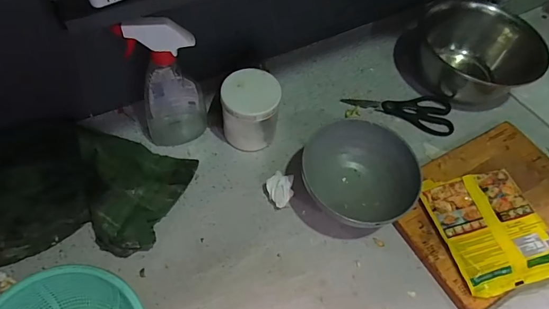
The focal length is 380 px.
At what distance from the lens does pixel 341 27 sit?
2.706 feet

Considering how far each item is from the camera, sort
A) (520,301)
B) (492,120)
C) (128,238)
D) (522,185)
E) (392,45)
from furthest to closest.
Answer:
(392,45) → (492,120) → (522,185) → (520,301) → (128,238)

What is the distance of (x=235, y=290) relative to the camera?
0.509 metres

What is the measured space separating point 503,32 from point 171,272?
0.689m

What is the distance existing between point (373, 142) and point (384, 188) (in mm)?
68

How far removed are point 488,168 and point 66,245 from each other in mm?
645

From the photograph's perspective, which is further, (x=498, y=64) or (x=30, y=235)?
(x=498, y=64)

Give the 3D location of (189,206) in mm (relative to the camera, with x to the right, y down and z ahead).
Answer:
(-126, 77, 562)

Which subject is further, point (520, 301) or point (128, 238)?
point (520, 301)

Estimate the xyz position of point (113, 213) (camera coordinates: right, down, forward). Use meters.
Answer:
(-0.211, 0.078, 0.493)

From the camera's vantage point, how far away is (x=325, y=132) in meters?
0.586

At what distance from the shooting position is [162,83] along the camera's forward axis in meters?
0.570

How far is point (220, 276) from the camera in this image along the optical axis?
0.516m

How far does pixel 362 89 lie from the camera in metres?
0.720

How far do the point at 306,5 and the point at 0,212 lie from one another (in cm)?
64.7

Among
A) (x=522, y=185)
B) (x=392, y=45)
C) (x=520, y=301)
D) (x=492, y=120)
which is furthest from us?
(x=392, y=45)

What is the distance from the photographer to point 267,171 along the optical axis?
611 mm

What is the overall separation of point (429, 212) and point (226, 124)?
1.074 feet

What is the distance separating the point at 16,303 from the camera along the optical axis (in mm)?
419

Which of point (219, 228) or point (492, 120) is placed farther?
point (492, 120)

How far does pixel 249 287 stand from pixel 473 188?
1.152ft

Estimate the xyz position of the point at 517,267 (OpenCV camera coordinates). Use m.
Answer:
(0.321, 0.150, 0.538)

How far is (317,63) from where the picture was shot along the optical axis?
2.416 feet
